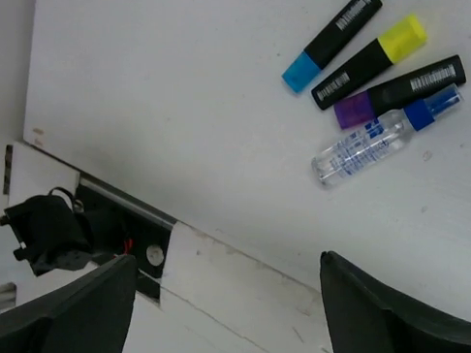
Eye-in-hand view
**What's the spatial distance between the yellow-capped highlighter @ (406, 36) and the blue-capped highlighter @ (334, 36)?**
0.062 m

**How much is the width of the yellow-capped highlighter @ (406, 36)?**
0.025 m

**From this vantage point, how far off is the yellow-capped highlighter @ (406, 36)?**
0.309 m

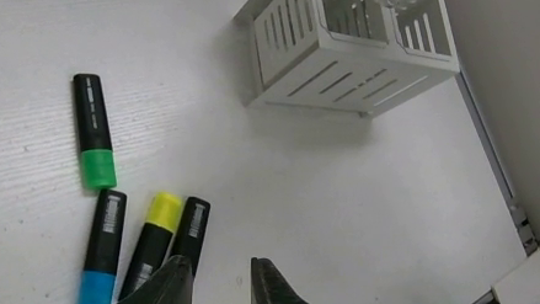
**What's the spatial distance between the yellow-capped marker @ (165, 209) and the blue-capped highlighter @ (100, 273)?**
0.081 m

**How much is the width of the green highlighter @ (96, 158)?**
0.026 m

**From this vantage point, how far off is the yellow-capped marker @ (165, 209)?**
0.433 m

